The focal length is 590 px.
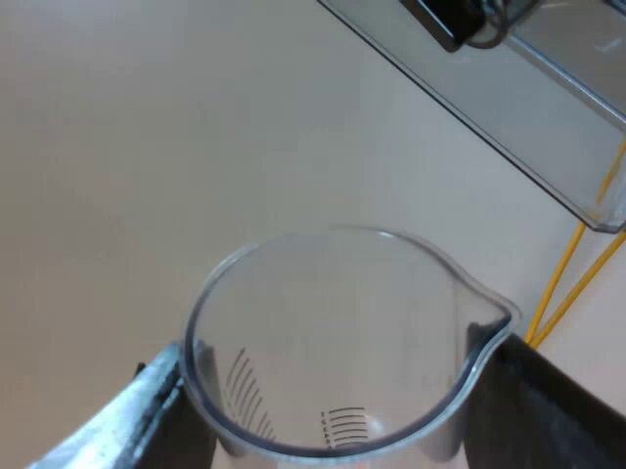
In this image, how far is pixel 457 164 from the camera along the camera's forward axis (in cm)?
91.9

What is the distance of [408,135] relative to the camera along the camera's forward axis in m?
0.92

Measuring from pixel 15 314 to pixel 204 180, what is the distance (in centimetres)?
32.4

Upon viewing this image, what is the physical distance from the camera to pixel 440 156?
919 millimetres

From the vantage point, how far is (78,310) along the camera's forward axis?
2.772 feet

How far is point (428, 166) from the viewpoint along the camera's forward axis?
0.92m

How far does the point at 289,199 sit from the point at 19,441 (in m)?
0.51

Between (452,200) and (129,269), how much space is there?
49.2 centimetres

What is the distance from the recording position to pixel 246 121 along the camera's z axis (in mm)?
894

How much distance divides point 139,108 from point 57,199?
0.573ft

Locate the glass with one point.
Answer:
(333, 342)

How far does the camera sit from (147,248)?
867 mm

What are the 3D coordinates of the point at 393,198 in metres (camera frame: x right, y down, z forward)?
(0.112, -0.078, 0.909)

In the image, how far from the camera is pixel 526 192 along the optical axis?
911mm

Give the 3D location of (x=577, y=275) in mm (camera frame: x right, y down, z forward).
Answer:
(369, 37, 858)
